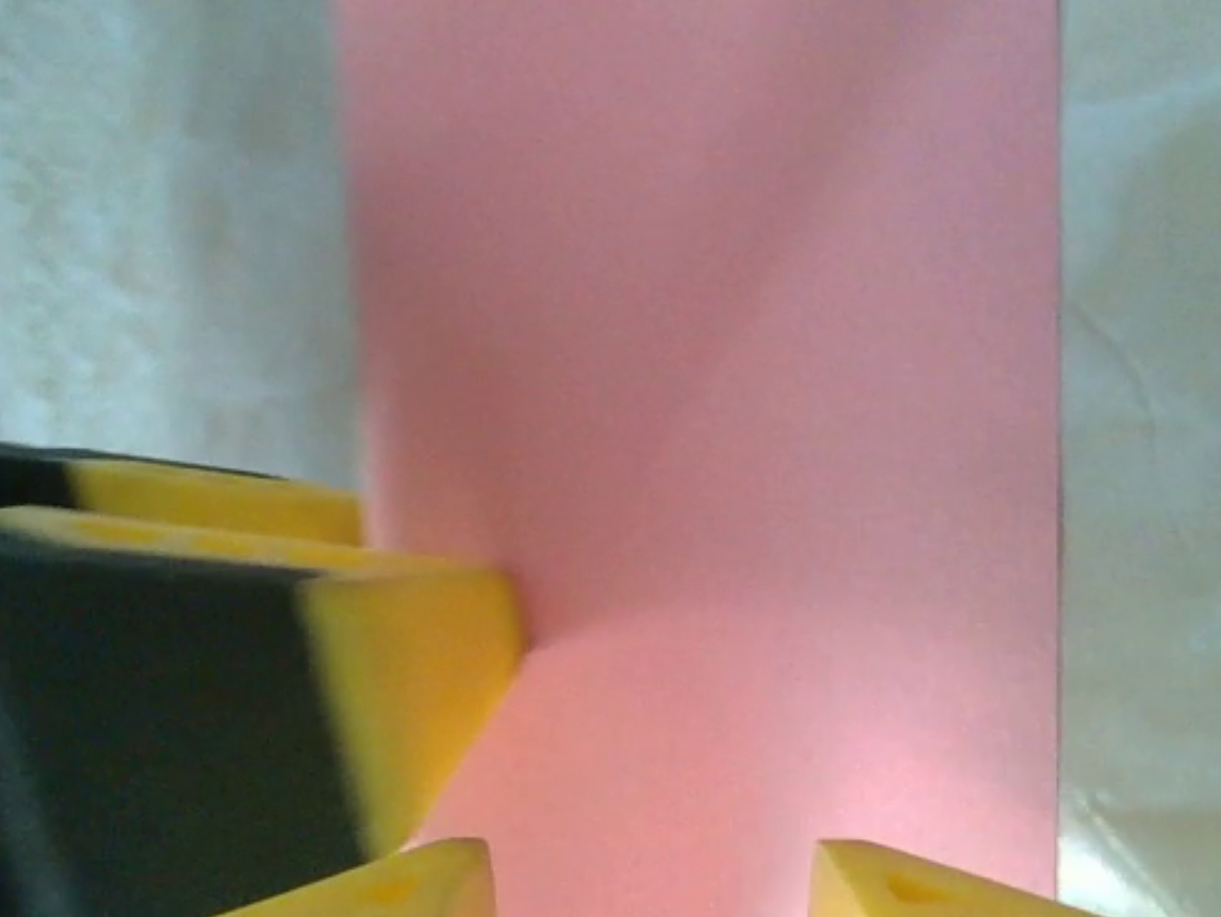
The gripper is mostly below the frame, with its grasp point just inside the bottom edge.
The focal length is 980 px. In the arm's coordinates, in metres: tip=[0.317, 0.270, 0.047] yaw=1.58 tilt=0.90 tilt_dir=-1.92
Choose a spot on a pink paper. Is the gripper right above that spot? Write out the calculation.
Pink paper: at (706, 178)
Spot straight below the gripper: (884, 781)
Offset right in the picture ≈ -0.028 m
Offset up in the picture ≈ 0.071 m
Picture right, in the arm's axes = (cos(yaw), sin(yaw)) = (cos(1.58), sin(1.58)) = (-0.009, 1.000)
Picture up, in the arm's axes = (-sin(yaw), cos(yaw)) = (-1.000, -0.009)
Move = offset right × picture right + offset up × picture up = -0.028 × (-0.009, 1.000) + 0.071 × (-1.000, -0.009) = (-0.071, -0.029) m
Goal = tip + move = (0.317, 0.270) + (-0.071, -0.029) = (0.246, 0.241) m
Distance to move = √((-0.071)² + (-0.029)²) = 0.077 m
Lined up (within 0.02 m)? 0.077 ≥ 0.02, so no
